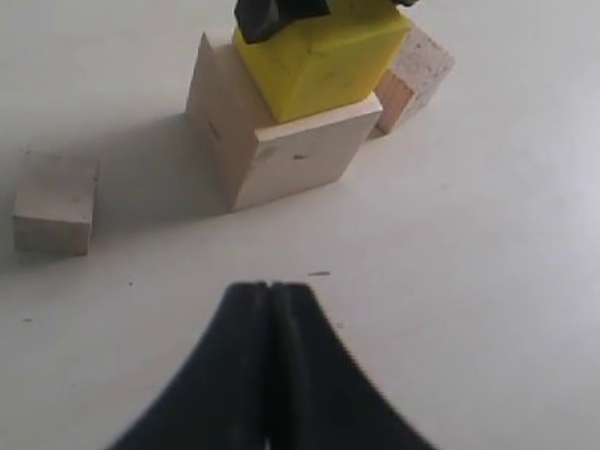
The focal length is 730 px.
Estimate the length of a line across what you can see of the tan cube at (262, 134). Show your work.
Physical size ~ 10.7 cm
Opposite edges: (187, 102), (345, 170)
Apparent size = sqrt((345 - 187)**2 + (170 - 102)**2) = 172 px
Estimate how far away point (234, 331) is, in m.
0.097
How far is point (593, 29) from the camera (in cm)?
61.7
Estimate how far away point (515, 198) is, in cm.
49.9
